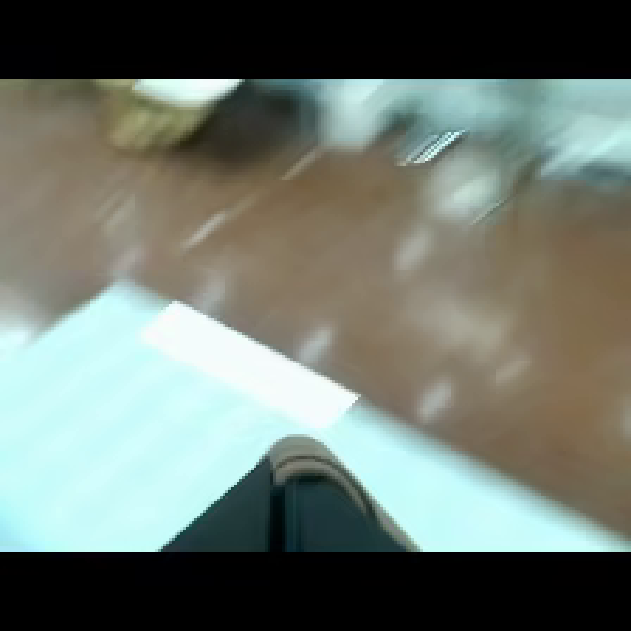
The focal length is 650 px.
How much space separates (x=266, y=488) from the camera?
17.1 cm
